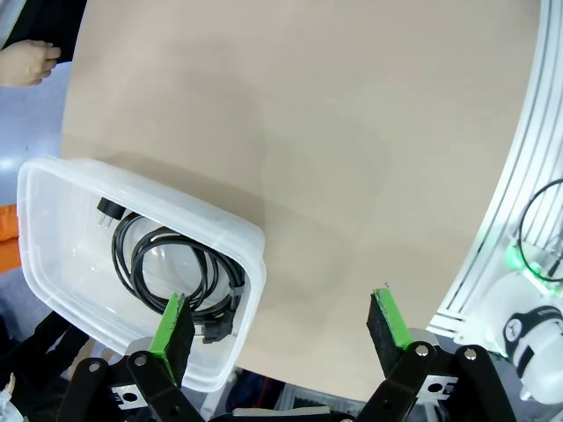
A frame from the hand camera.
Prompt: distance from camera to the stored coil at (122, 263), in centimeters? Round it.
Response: 41 centimeters

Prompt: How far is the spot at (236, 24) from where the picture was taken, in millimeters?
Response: 315 millimeters

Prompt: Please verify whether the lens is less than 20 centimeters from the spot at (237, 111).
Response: no

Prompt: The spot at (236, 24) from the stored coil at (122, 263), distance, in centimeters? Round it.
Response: 35 centimeters

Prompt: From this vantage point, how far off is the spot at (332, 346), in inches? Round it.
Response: 17 inches

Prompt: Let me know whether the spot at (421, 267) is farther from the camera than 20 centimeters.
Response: yes

